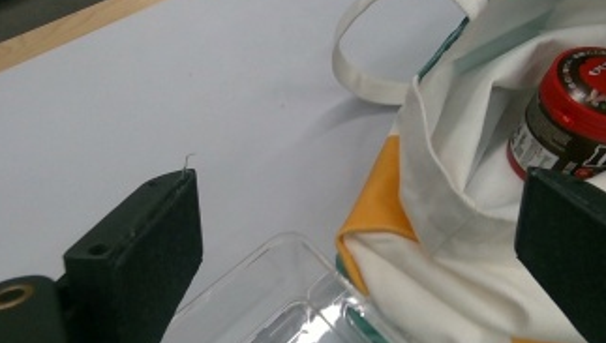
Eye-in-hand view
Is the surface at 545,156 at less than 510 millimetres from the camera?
Yes.

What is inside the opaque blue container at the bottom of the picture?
The container at the bottom is clear plastic, not opaque blue, and it looks empty in the part that shows.

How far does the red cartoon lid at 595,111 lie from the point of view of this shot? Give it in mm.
208 millimetres.

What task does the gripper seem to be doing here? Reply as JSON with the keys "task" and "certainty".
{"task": "moving an item between a fabric bag and a clear plastic container", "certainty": "low"}

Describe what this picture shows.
Dark gripper fingers reach over a pale tabletop where a clear plastic container sits beside a white and yellow-orange fabric bag holding a jar with a red lid.

